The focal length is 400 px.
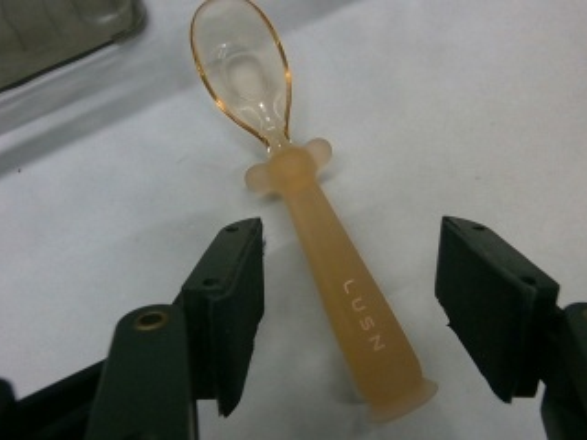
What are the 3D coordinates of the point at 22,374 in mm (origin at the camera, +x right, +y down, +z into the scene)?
(-76, 44, 117)

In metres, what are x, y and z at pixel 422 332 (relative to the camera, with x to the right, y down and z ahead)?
(0.039, 0.034, 0.117)

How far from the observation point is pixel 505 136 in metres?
0.129

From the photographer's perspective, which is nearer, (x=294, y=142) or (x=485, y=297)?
(x=485, y=297)

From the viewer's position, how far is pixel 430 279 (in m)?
0.120

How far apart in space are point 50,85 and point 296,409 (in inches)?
5.05

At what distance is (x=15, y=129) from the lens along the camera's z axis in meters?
0.132

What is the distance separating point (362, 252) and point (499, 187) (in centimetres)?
5.0

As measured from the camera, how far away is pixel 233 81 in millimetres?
134

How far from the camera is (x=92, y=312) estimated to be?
12.0 cm

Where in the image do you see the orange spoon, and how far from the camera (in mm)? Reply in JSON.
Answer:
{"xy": [336, 283], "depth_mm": 108}

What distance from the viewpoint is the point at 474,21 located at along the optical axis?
138 millimetres

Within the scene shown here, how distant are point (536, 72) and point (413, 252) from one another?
0.079 m

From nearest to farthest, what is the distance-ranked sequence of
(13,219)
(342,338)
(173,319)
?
1. (173,319)
2. (342,338)
3. (13,219)

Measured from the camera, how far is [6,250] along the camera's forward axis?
0.124m

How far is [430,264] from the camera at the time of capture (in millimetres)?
121

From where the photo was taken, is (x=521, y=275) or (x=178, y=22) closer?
(x=521, y=275)
